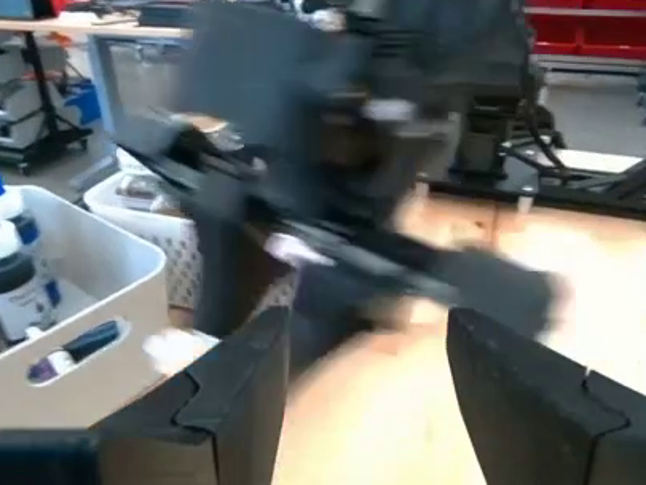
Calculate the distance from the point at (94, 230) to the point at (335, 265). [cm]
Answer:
~26.4 centimetres
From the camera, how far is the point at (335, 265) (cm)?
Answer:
~16.6 centimetres
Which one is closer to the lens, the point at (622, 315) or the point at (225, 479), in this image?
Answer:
The point at (225, 479)
